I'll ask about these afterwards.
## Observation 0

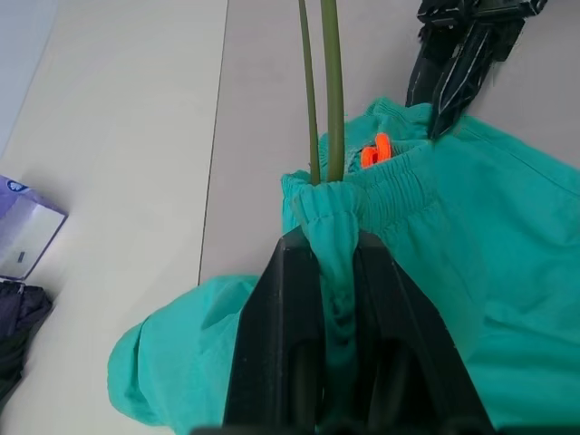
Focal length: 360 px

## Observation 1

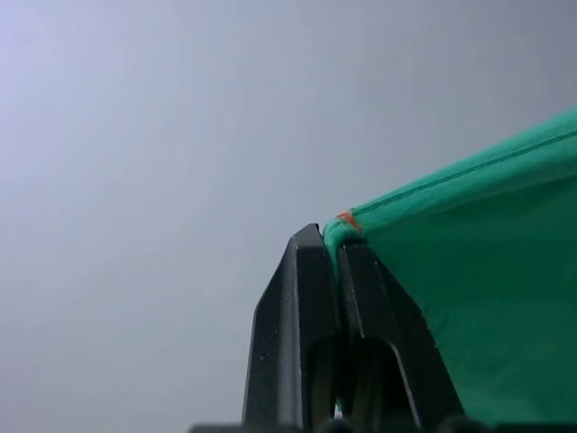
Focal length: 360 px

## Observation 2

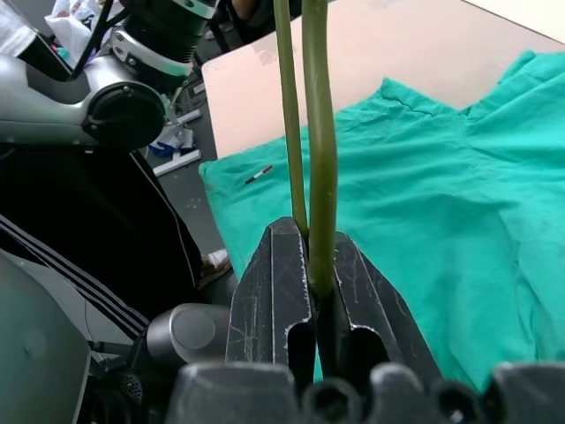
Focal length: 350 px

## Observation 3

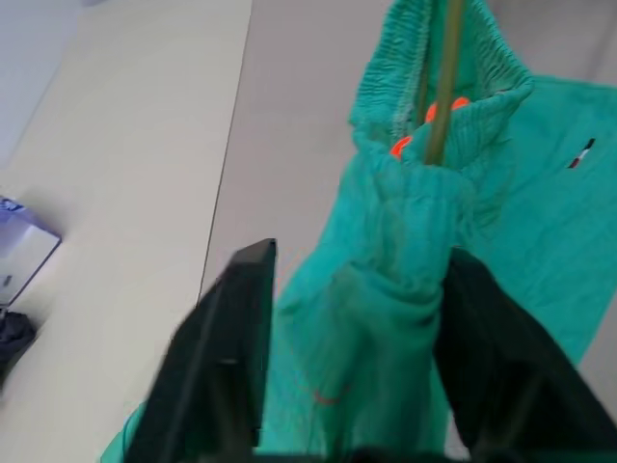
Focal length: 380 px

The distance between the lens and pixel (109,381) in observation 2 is 34.2 cm.
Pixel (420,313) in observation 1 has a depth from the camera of 6.9 cm.
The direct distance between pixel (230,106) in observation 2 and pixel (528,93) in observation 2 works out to 36.1 cm.
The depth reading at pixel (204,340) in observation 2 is 39.9 cm.
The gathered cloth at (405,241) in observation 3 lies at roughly 7.5 cm from the camera.
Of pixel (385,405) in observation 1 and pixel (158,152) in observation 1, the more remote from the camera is pixel (158,152) in observation 1.
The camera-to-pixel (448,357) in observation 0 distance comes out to 6.1 cm.
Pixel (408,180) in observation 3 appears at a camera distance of 8.1 cm.
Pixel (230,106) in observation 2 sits 51.6 cm from the camera.
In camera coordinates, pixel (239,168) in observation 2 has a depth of 40.2 cm.
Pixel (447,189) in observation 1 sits 7.8 cm from the camera.
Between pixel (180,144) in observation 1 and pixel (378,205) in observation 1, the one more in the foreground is pixel (378,205) in observation 1.
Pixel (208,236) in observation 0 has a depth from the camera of 32.5 cm.
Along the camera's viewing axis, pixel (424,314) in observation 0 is 6.5 cm out.
